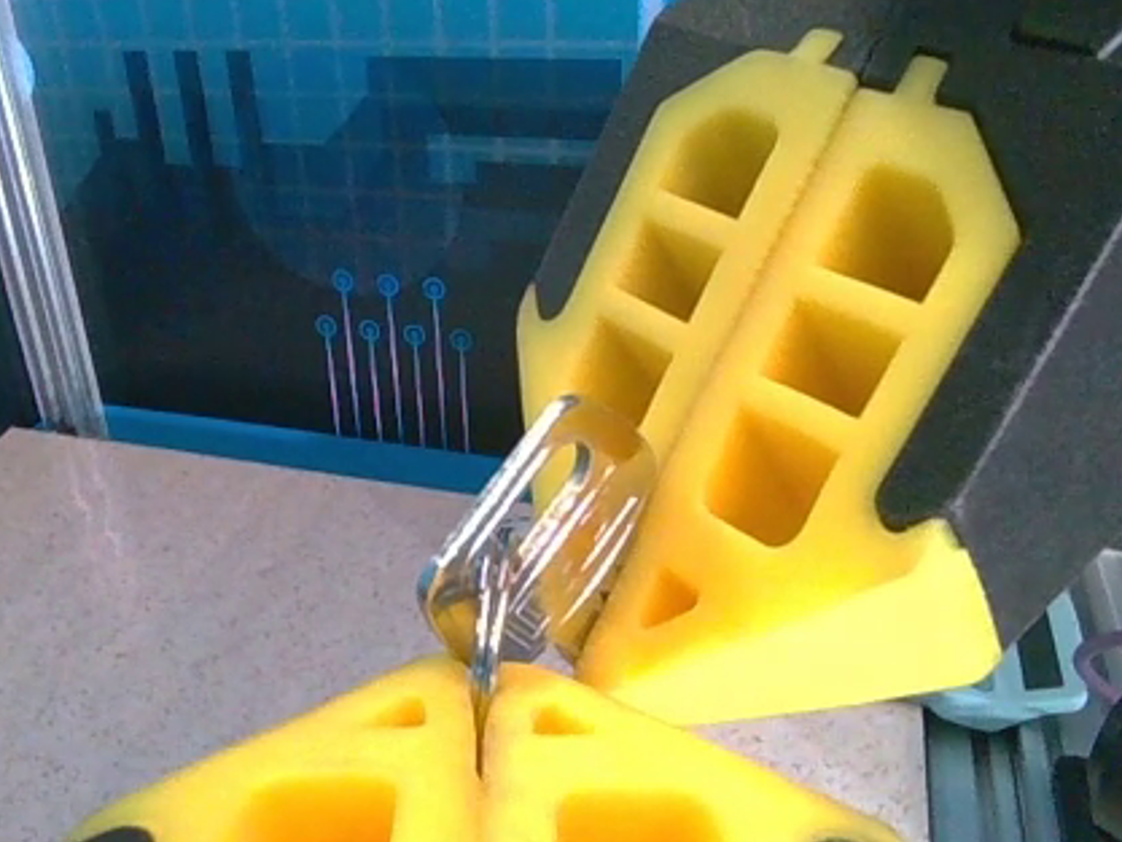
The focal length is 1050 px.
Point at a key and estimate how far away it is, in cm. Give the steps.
Location: (509, 590)
Opposite edges: (463, 662), (636, 429)
Span in the image = √((636 - 463)² + (662 - 429)²) = 290 px
True span ≈ 2.7 cm
Distance from the camera = focal length × true span / span in the image = 1050 × 2.7 / 290 = 9.8 cm
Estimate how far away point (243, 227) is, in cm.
79.6
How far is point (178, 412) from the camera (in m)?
0.903
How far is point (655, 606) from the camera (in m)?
0.099
